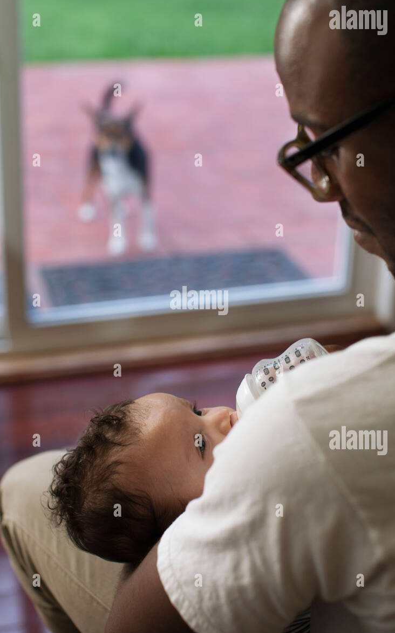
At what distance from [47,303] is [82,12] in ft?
2.82

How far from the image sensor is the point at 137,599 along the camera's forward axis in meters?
0.83

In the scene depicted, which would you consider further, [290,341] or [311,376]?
[290,341]

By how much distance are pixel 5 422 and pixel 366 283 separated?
1.30m

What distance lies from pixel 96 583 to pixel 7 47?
1.51m

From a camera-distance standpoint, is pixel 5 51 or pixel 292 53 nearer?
pixel 292 53

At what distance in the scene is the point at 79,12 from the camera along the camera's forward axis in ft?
7.39

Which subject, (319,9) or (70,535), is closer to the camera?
(319,9)

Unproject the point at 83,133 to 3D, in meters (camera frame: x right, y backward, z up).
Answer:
(-0.34, -2.40, 0.54)

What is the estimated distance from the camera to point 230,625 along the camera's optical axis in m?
0.71

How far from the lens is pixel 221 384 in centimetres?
245

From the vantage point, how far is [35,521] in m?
1.22

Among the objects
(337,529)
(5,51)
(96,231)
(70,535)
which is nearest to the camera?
(337,529)

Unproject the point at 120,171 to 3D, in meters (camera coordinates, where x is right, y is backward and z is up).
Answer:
(-0.23, -2.45, 0.44)

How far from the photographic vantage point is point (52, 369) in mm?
2474

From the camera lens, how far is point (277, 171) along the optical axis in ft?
8.63

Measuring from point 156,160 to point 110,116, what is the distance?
0.20 meters

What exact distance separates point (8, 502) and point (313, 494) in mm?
758

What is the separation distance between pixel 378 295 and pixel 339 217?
304 mm

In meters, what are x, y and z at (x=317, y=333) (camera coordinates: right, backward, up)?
(0.40, -2.69, -0.06)

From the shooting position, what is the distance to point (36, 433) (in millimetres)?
2226

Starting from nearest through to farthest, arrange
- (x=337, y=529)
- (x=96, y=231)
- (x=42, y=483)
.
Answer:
(x=337, y=529) < (x=42, y=483) < (x=96, y=231)

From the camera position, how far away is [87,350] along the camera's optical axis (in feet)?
8.39
